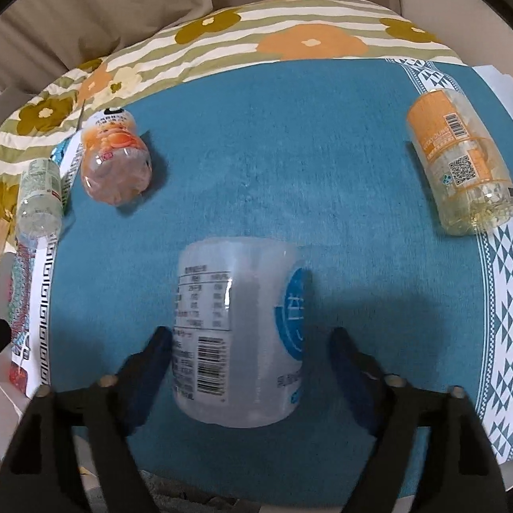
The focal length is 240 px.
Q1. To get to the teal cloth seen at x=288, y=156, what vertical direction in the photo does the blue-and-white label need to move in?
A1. Up.

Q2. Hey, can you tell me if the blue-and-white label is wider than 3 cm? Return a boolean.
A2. True

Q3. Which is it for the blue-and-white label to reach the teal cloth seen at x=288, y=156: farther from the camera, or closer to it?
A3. Farther.

